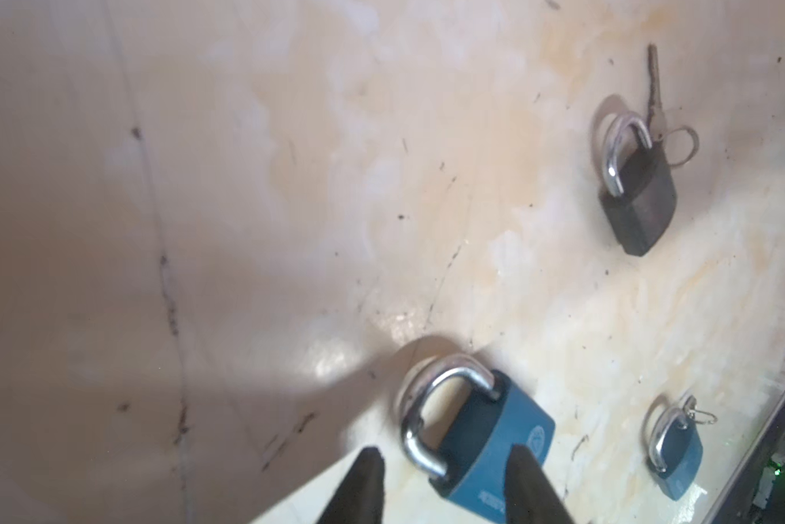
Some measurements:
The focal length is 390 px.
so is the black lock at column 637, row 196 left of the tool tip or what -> Nope
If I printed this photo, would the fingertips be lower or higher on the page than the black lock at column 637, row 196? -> The fingertips are lower in the photo.
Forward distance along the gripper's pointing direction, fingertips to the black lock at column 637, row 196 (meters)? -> 0.072 meters ahead.
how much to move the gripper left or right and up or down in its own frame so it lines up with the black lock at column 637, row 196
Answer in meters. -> Move 0.072 meters right and 0.040 meters up.
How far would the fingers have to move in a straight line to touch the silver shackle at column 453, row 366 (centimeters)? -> Roughly 2.6 centimeters.
